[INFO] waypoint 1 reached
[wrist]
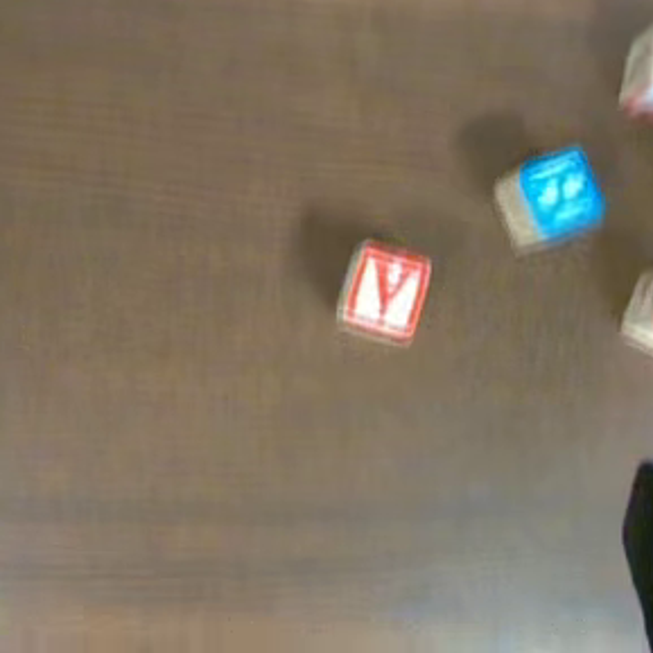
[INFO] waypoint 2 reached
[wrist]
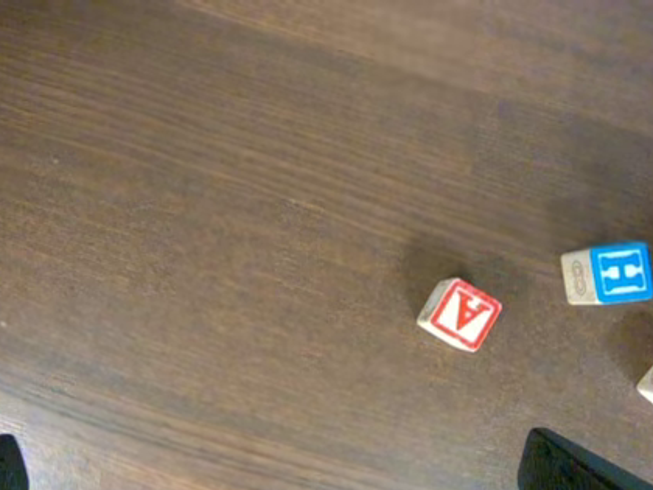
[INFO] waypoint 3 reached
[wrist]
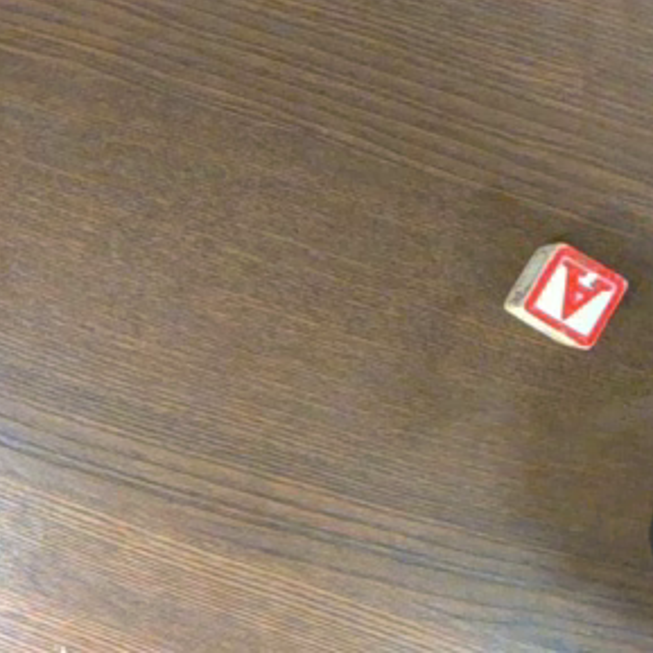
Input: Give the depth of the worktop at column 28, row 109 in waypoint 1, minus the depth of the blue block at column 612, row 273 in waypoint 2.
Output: 6.4 centimetres
